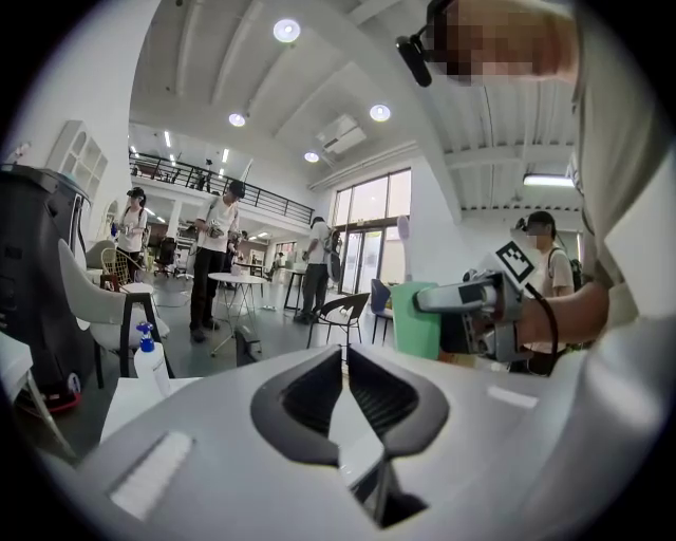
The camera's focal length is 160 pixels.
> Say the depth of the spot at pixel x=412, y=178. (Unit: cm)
379.4 centimeters
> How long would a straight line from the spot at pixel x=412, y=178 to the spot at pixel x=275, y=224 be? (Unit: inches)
184.1 inches
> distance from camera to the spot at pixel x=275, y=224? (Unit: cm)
540.8 centimeters
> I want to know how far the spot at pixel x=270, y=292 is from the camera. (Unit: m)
3.943 meters
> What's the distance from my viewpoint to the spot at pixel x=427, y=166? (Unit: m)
3.500 meters
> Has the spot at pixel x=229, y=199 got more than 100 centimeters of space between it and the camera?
yep
